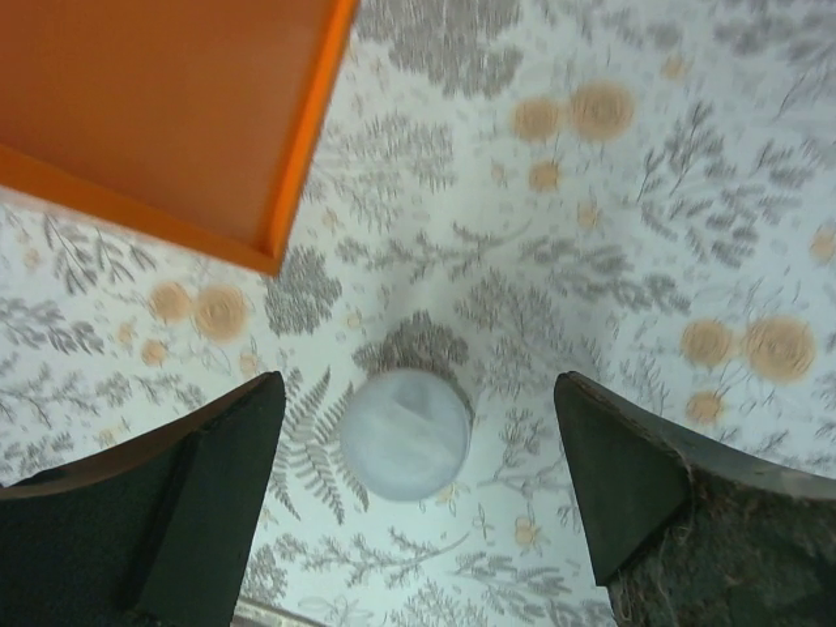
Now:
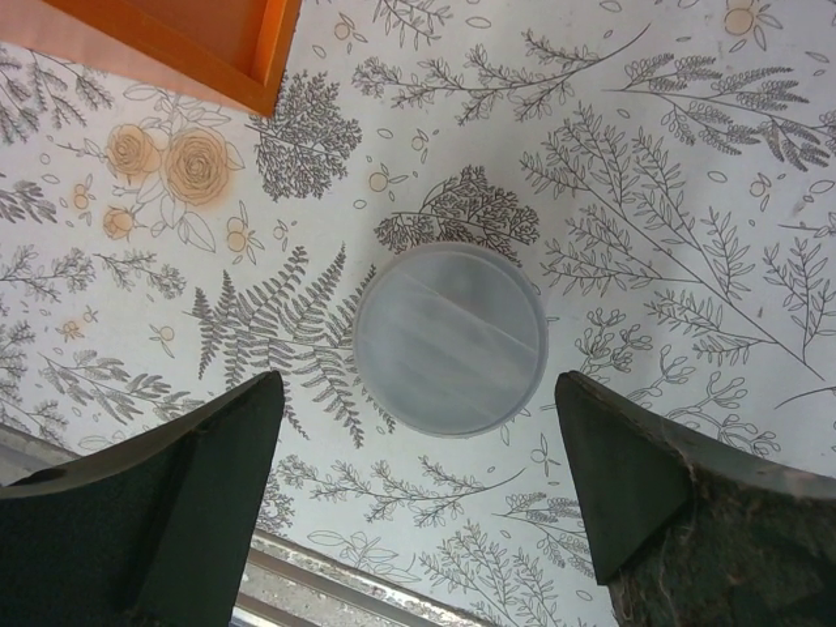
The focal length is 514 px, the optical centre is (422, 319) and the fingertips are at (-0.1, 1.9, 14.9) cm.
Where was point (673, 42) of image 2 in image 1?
[547, 231]
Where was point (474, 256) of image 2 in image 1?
[422, 375]
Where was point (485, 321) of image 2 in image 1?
[428, 422]
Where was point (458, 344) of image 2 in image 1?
[411, 437]
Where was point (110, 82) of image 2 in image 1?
[156, 251]
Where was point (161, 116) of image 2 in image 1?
[194, 276]
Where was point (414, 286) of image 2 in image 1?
[380, 397]
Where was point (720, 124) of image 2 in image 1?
[582, 282]
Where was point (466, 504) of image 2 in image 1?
[426, 566]
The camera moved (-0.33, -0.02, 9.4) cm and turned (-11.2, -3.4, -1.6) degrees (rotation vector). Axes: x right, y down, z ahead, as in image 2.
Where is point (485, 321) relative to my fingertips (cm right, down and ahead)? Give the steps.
Same point in image 1: (428, 422)
Lens distortion: small
With the camera's turn undone = (428, 422) rotated by (11.2, 3.4, 1.6) degrees = (457, 321)
Shift in x = 457 - 485 = -28 px
Pixels from centre = 457 - 422 = 35 px
Depth = (focal length * move right - pixels from centre * move ahead) / shift = (514 * (-0.33) - 35 * 9.4) / (-28) = (-169.62 - 329) / (-28) = -498.62 / (-28) = 17.8 cm
Right of the camera = (x - centre x) * depth / focal length = (485 - 422) * 17.8 / 514 = 2.2 cm
Down from the camera = (y - centre y) * depth / focal length = (321 - 319) * 17.8 / 514 = 0.1 cm
From the fingertips = (right, down, depth) - fingertips = (2.2, 0.1, 17.8) - (-0.1, 1.9, 14.9) = (2.3, -1.8, 2.9) cm
If I closed now, would that point be between the fingertips? no
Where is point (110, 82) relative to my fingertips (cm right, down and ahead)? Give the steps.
Same point in image 1: (156, 251)
Lens distortion: small
With the camera's turn undone = (156, 251) rotated by (11.2, 3.4, 1.6) degrees = (186, 141)
Shift in x = 186 - 110 = 76 px
Pixels from centre = 186 - 422 = -236 px
Depth = (focal length * move right - pixels from centre * move ahead) / shift = (514 * (-0.33) - (-236) * 9.4) / 76 = (-169.62 - (-2218.4)) / 76 = 2048.78 / 76 = 27.0 cm
Right of the camera ≈ -16.7 cm
Down from the camera ≈ -12.6 cm
From the fingertips = (right, down, depth) - fingertips = (-16.7, -12.6, 27.0) - (-0.1, 1.9, 14.9) = (-16.6, -14.5, 12.1) cm
If I closed now, would that point be between the fingertips? no
